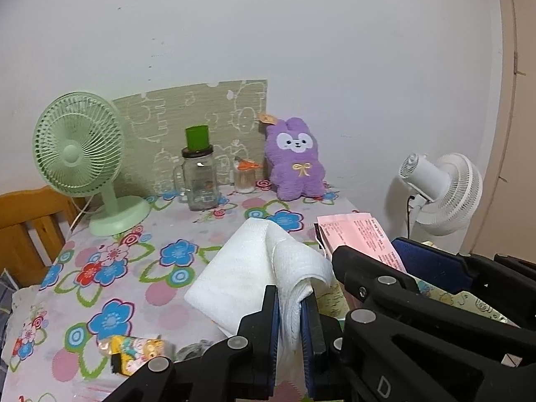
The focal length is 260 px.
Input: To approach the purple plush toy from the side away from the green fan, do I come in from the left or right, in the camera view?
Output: Right
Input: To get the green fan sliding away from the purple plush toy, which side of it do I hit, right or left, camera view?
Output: Right
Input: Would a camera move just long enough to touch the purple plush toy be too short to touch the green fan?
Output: No
